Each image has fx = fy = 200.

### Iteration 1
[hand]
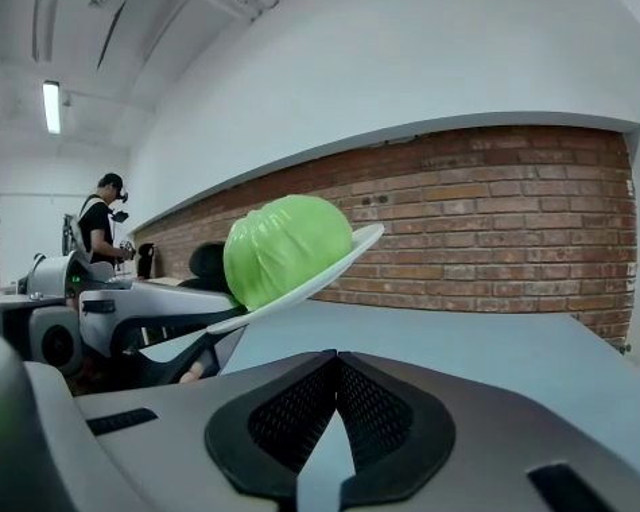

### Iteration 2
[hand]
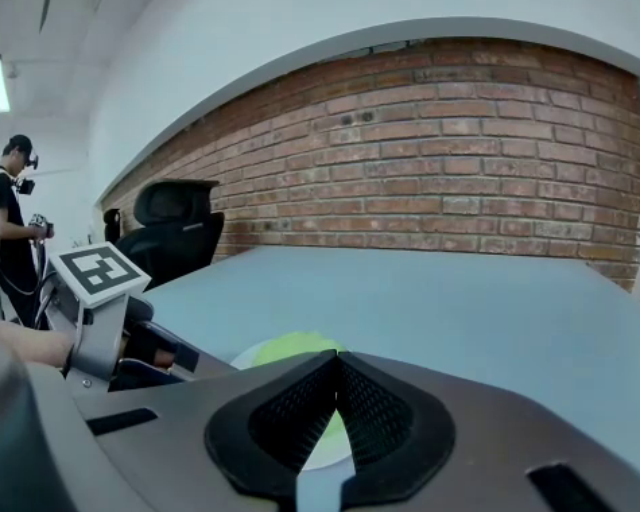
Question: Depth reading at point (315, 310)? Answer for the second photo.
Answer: ~35.0 centimeters

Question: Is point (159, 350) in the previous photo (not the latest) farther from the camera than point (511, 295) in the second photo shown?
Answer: yep

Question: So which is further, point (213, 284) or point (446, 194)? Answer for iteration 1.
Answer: point (213, 284)

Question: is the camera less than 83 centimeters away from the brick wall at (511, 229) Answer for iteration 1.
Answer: yep

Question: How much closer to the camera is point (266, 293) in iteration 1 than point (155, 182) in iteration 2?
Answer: 38.8 centimeters

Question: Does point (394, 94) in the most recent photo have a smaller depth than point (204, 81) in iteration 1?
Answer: yep

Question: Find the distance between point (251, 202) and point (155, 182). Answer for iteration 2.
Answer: ~40.1 centimeters

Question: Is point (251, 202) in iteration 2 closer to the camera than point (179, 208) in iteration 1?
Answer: yep

